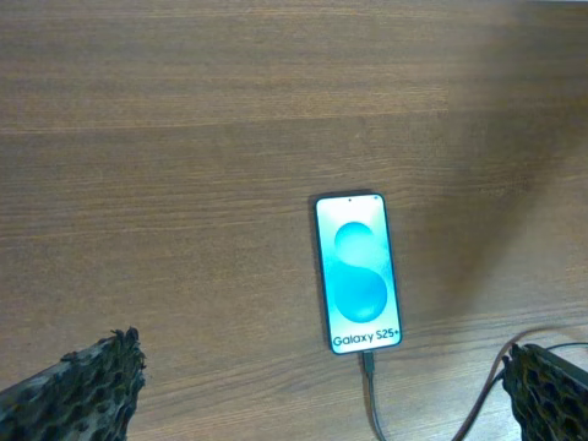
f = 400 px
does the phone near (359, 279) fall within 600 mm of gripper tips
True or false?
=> True
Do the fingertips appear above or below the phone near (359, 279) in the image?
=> Below
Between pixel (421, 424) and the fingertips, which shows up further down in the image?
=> Pixel (421, 424)
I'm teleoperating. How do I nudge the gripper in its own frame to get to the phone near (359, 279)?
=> Right 29 mm, then down 160 mm, then forward 268 mm
